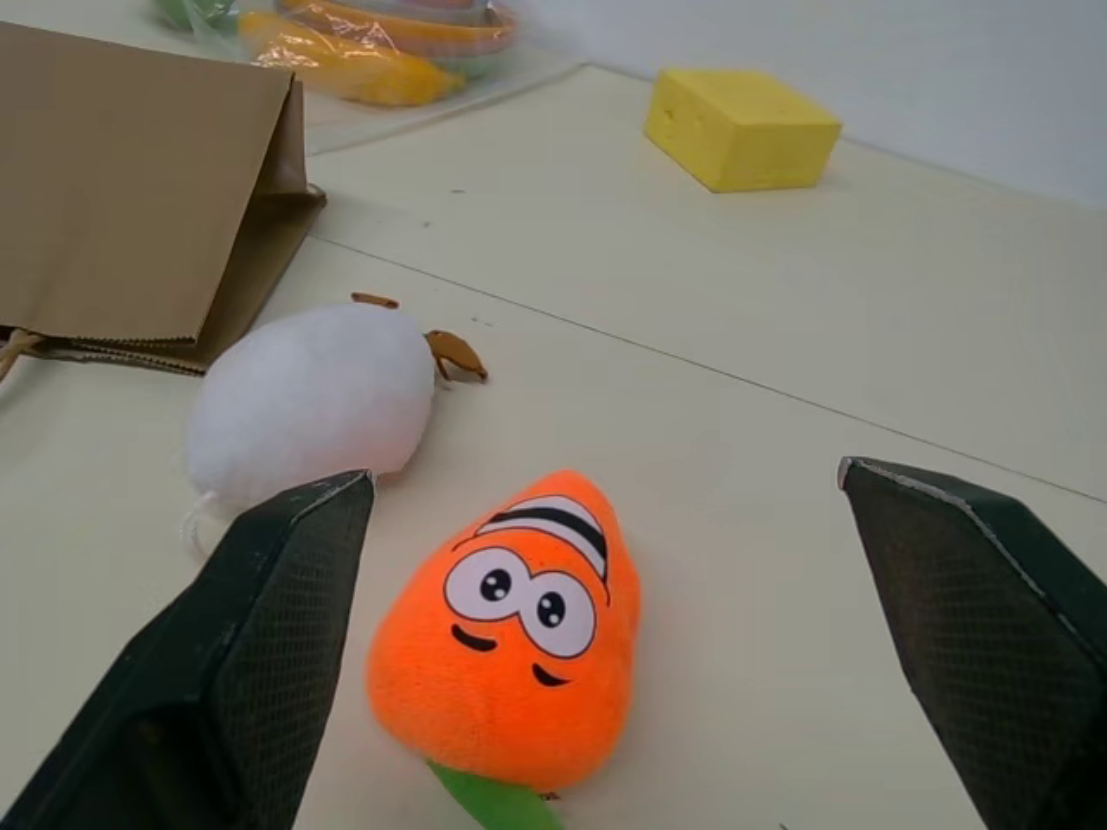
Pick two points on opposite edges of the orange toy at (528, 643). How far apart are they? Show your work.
True size ≈ 7.5 cm
Edges: (433, 767), (618, 528)
Size in pixels = √((618 - 433)² + (767 - 528)²) = 302 px
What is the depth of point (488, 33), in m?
0.493
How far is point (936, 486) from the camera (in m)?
0.080
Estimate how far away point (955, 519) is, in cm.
7.4
